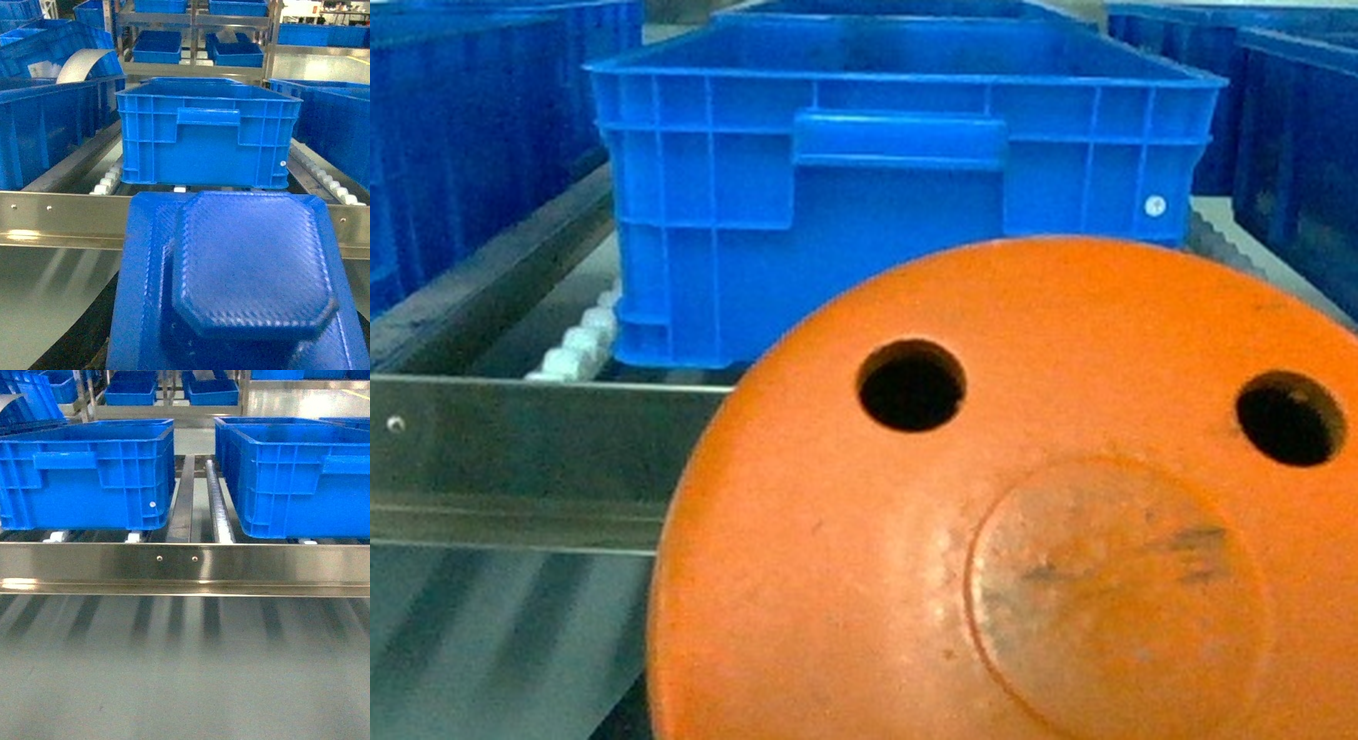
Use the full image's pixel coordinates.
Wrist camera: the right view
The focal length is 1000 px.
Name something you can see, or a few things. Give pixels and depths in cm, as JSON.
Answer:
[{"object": "orange cap", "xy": [1120, 606], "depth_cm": 7.3}]

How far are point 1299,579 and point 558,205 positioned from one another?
820mm

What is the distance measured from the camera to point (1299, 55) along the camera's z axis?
721 mm

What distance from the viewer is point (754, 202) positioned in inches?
20.24

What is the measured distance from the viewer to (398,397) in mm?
504

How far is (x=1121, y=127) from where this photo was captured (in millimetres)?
502

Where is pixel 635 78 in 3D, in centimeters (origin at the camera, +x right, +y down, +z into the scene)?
(-11.2, -14.3, 49.0)

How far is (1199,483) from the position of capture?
0.08 m

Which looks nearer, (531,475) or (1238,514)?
(1238,514)

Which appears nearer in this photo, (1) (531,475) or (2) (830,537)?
(2) (830,537)

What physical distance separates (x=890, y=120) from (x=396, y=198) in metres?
0.33

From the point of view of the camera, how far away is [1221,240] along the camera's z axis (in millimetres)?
711

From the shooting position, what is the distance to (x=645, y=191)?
1.692ft

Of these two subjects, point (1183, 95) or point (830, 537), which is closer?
point (830, 537)

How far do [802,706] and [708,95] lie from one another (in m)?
0.45

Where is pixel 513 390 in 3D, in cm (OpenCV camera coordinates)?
(-17.3, 1.0, 49.4)

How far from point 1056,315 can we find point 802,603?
33 millimetres

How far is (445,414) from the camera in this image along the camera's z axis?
1.654ft
